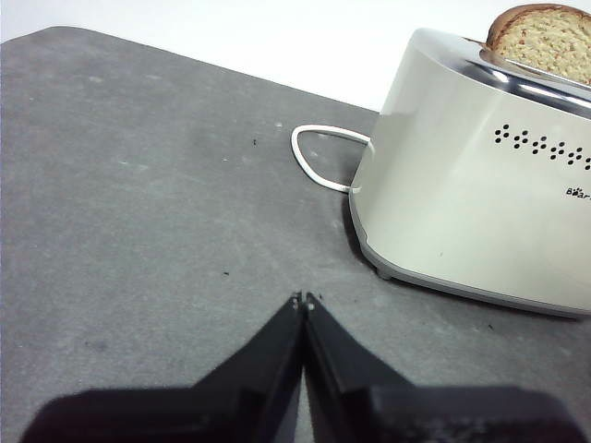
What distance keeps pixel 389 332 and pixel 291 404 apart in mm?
218

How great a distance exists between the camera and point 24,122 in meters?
0.411

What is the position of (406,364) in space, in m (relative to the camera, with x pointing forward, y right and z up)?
(0.290, 0.072, -0.098)

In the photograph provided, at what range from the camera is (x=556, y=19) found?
0.332 m

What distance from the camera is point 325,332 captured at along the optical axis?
0.332ft

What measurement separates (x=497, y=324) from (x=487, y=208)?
113mm

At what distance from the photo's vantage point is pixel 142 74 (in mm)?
603

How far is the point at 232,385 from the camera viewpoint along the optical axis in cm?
7.8

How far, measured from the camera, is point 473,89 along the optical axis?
0.265m

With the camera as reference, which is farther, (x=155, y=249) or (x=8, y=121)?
(x=8, y=121)

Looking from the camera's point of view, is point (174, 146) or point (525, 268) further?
point (174, 146)

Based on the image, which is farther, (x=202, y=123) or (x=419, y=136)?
(x=202, y=123)

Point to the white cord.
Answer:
(306, 166)

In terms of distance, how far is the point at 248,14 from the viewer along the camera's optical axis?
2.297ft

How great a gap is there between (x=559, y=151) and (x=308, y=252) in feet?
0.652

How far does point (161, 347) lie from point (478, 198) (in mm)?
233

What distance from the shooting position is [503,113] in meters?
0.265

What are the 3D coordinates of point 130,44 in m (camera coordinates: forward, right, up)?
(0.702, -0.286, 0.296)
